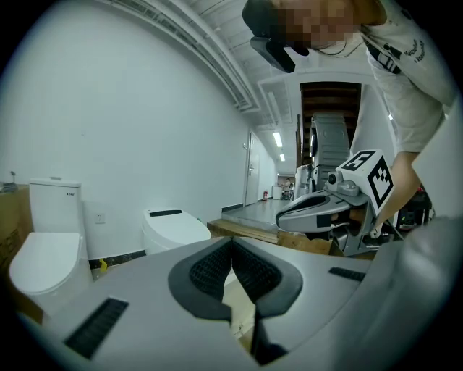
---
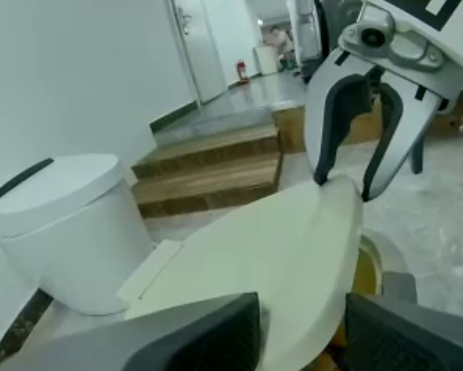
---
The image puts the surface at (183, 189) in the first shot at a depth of 1.25 metres.
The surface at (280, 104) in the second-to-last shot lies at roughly 2.20 metres from the camera.
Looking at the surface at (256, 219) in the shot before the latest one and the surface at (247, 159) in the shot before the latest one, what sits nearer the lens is the surface at (256, 219) in the shot before the latest one.
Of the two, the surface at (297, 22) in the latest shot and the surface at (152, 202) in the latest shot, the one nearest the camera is the surface at (152, 202) in the latest shot.
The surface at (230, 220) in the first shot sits 1.83 metres from the camera.
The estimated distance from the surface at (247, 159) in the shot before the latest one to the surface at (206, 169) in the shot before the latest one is 1.53 metres.
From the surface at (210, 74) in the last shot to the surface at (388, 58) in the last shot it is 3.31 metres.
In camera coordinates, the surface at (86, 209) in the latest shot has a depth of 0.64 metres.
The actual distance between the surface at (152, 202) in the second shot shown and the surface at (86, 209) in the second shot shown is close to 0.69 metres.
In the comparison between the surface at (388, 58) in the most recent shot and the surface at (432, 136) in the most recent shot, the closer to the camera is the surface at (388, 58) in the most recent shot.
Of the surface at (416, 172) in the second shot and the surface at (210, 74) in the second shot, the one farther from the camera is the surface at (210, 74) in the second shot.
